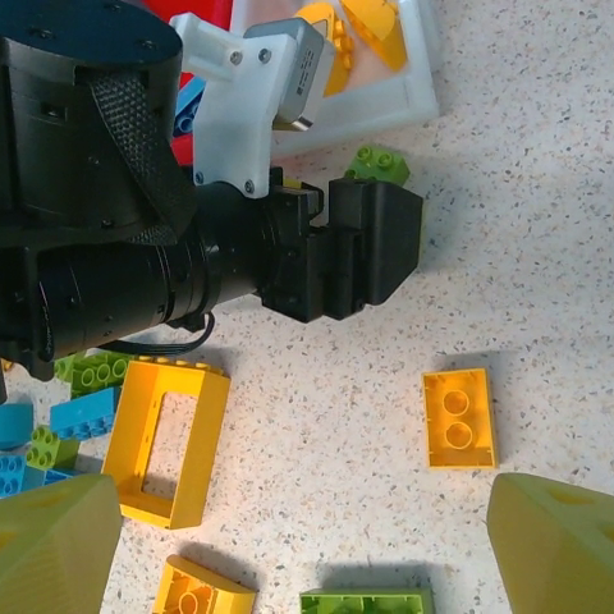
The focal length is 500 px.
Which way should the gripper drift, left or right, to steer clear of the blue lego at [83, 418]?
right
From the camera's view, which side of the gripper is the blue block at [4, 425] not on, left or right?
right
